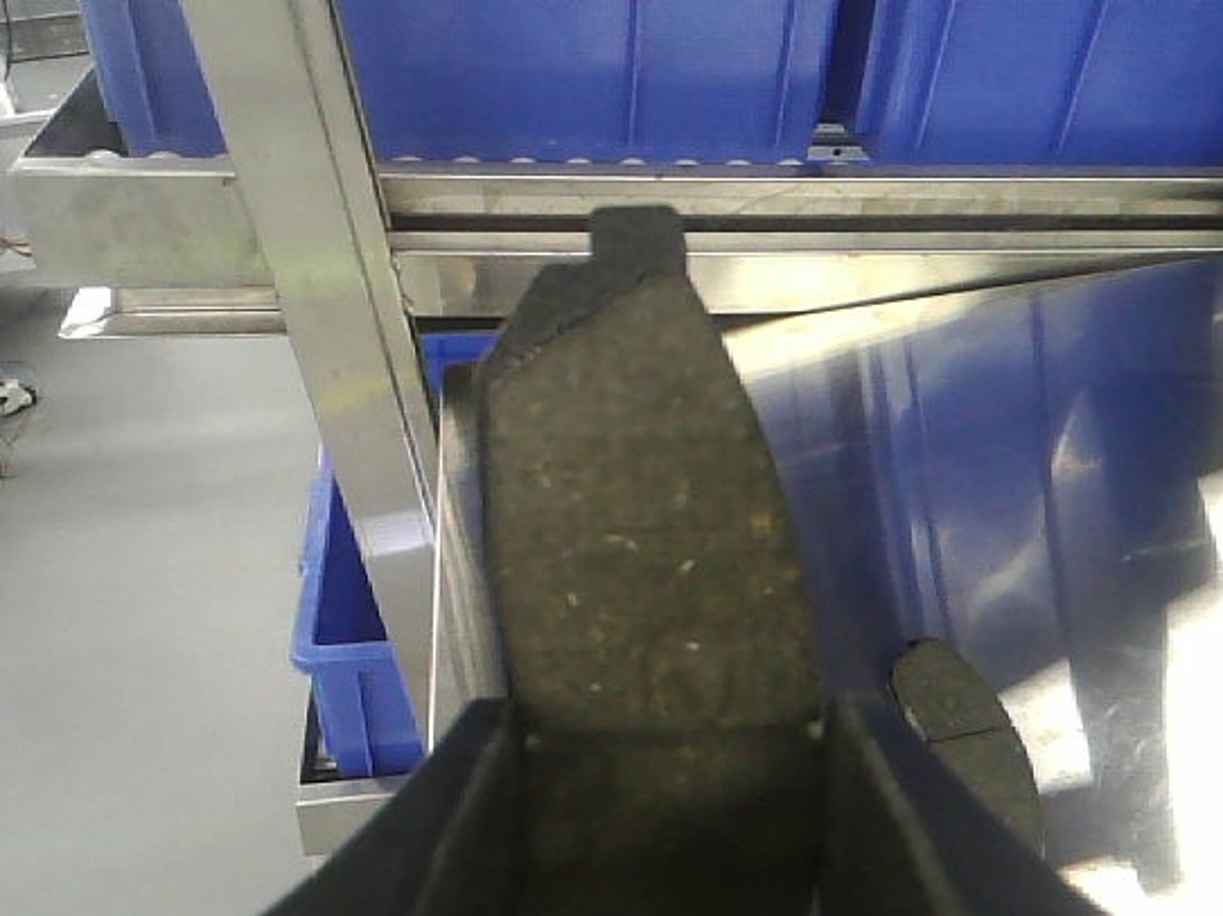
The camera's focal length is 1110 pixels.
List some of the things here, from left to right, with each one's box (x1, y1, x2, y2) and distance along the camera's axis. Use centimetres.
blue plastic bin: [83, 0, 837, 162]; 69.8 cm
blue plastic bin: [293, 334, 494, 778]; 90.7 cm

